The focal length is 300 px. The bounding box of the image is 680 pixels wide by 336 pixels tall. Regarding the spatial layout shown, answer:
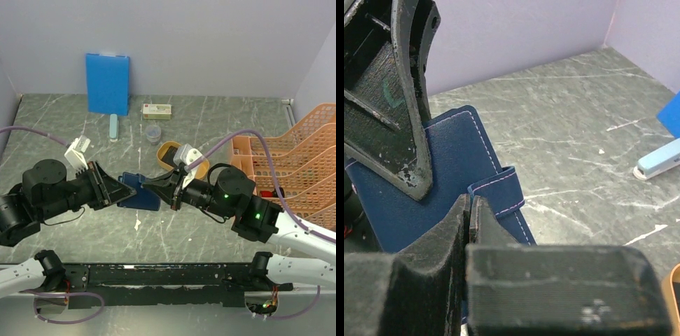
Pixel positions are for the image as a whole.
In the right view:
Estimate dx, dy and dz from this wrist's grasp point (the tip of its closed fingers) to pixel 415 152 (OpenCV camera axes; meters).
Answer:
(-0.031, -0.026, 0.002)

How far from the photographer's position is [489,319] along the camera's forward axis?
3.0cm

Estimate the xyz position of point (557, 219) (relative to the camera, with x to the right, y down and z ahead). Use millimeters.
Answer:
(75, 86, 519)

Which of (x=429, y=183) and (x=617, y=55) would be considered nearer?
(x=429, y=183)

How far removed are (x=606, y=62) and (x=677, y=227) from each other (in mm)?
495

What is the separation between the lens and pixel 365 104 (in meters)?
0.146

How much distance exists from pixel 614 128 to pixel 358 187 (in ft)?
1.968

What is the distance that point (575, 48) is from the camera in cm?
86.8

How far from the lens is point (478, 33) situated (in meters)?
0.695

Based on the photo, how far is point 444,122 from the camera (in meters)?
0.158

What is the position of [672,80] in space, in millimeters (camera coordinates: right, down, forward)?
(379, -207, 751)

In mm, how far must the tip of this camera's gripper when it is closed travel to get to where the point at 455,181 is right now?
18

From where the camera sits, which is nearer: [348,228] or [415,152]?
[415,152]

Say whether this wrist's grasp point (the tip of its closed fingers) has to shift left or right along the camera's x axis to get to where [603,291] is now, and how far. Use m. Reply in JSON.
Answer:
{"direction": "right", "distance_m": 0.028}

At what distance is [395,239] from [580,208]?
0.421 meters

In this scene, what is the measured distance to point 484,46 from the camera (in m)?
0.725

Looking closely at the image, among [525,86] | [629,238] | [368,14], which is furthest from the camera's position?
[525,86]

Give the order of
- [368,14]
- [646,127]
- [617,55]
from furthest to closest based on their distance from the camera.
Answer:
1. [617,55]
2. [646,127]
3. [368,14]

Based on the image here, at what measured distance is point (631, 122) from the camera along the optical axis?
679 millimetres

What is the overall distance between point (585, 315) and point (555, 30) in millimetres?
857

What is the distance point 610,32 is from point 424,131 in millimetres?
869

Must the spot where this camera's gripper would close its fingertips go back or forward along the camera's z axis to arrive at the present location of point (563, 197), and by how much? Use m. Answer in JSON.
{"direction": "forward", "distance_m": 0.401}

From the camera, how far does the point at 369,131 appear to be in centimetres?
14.9

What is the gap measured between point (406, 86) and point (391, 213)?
66 mm

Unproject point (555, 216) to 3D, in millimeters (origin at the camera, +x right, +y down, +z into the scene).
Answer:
(71, 82, 523)

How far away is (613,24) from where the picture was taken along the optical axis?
857mm

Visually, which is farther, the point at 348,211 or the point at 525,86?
the point at 525,86
